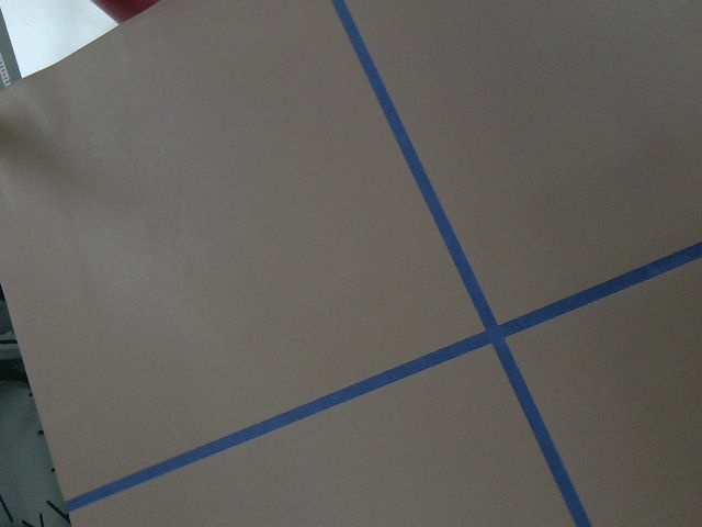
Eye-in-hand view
Where along the depth axis is the surface at (x=387, y=391), counting from the camera, in centimetres? 39.1 cm
What is the true 3D distance from the surface at (x=325, y=415) to the surface at (x=387, y=391), in centimetres? 5.3 cm
Let me know the depth of the surface at (x=147, y=475). Measure in centimetres. 42.5 cm
Not the pixel distance, the real one: how far is the surface at (x=147, y=475) from the surface at (x=476, y=457), in centimetres? 26.9 cm
